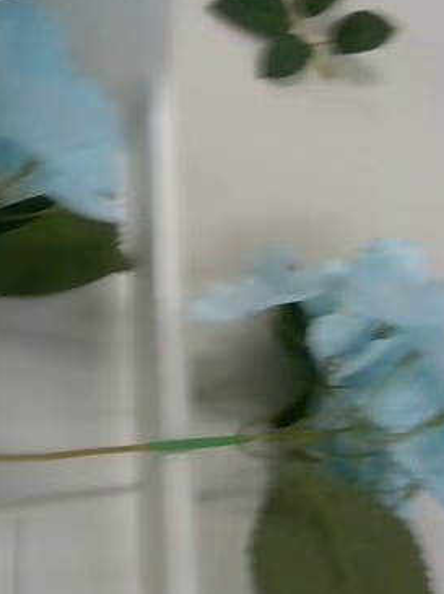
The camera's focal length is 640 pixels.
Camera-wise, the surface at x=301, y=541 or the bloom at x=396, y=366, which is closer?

bloom at x=396, y=366

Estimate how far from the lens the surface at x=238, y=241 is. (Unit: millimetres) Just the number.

365

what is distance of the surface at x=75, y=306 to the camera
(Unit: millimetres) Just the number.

306

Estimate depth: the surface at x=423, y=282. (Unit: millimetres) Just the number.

263

